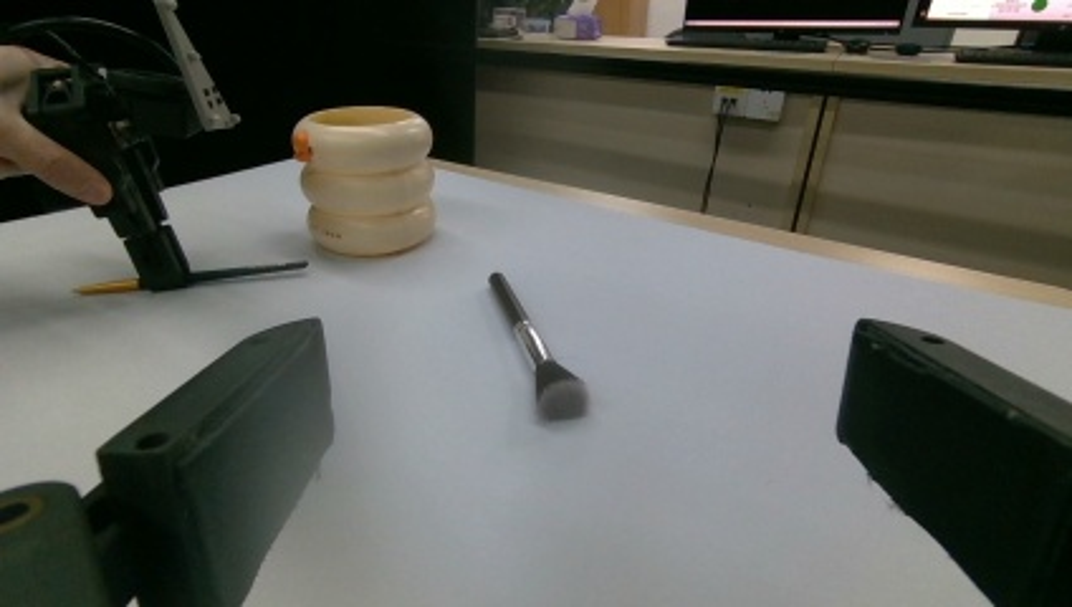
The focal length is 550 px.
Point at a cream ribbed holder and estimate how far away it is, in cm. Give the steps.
Location: (362, 145)
Edges: (302, 180), (433, 180)
Size in the image = 433 - 302 = 131 px
Physical size ~ 9.6 cm
Depth = focal length * physical size / size in the image = 550 * 9.6 / 131 = 40.3 cm
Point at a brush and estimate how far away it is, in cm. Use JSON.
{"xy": [560, 385], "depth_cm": 26.0}
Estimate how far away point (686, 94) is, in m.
1.46
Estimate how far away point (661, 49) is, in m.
1.44
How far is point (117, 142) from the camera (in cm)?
31.9
